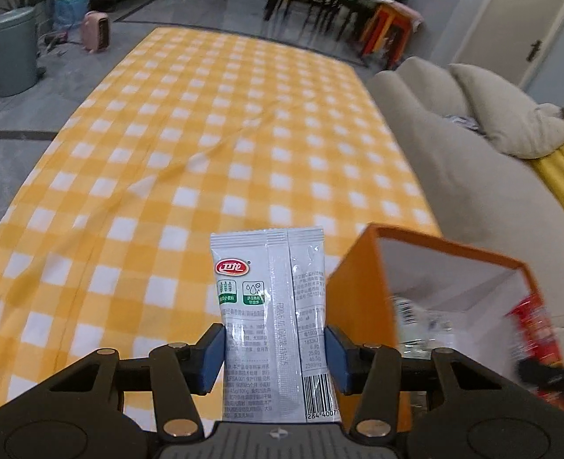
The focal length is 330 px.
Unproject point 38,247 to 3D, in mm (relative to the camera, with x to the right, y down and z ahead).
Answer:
(-246, 14, 266)

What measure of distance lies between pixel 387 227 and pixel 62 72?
174.3cm

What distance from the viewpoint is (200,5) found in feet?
8.833

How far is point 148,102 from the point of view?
478 mm

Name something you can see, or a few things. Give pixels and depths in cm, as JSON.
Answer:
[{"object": "checked table", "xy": [189, 158], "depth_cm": 40.9}, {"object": "beige sofa", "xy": [475, 189], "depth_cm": 66.3}]

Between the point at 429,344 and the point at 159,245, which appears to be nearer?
the point at 429,344

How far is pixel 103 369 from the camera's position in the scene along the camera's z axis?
7.6 centimetres

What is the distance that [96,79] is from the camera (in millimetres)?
1255

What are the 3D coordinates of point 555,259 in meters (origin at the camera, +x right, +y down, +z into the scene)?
(0.637, 0.053, 0.563)

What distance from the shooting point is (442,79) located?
0.963 m

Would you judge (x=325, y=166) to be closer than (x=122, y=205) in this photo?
No

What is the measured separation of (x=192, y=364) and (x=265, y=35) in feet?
9.057

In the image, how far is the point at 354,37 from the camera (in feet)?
9.431

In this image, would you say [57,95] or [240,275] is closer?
[240,275]

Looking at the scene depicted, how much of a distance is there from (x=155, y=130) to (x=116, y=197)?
0.147 m

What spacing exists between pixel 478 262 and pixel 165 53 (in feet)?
2.360

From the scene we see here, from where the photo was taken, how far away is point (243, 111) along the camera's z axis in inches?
20.75

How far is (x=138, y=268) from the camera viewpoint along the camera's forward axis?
0.288 m
